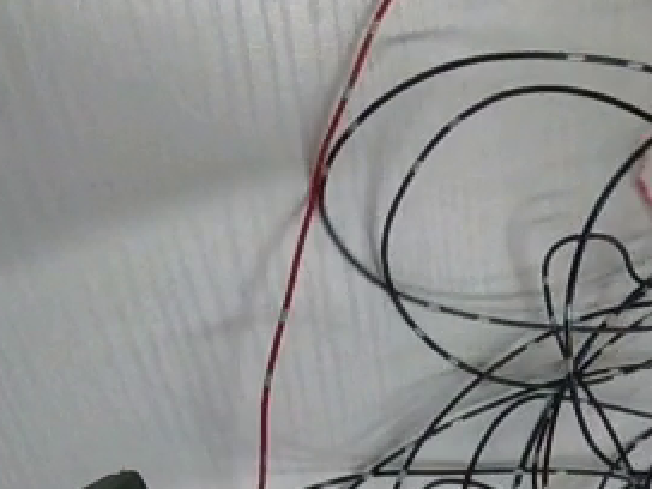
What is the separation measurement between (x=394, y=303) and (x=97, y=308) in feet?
0.224

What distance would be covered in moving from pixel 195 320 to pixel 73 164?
0.138ft

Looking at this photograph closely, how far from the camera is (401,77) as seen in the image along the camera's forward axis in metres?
0.213

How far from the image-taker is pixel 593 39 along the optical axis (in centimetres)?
22.4

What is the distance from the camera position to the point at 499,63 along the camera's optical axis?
0.717 feet

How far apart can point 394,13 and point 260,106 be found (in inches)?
1.38

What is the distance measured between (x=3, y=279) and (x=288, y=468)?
0.081 metres

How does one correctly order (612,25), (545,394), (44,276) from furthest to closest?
1. (545,394)
2. (612,25)
3. (44,276)

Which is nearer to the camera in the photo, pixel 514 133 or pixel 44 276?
pixel 44 276

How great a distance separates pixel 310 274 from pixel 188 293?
0.092 ft

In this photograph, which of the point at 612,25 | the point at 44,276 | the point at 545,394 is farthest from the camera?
the point at 545,394

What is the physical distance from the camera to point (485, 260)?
0.760 ft

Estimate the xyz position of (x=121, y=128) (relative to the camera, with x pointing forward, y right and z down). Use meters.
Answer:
(0.198, -0.042, -0.022)

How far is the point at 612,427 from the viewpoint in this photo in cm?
26.0

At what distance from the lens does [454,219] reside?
22.6 centimetres

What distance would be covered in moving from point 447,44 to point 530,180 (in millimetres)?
40

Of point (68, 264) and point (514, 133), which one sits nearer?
point (68, 264)

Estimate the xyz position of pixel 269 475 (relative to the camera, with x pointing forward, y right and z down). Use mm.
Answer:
(231, -15, 58)

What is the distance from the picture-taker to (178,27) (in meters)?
0.197

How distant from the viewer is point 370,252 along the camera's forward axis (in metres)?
0.222

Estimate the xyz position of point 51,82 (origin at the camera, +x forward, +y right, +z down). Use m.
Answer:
(0.193, -0.053, -0.030)

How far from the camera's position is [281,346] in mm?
222

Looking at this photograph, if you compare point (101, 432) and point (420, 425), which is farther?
point (420, 425)
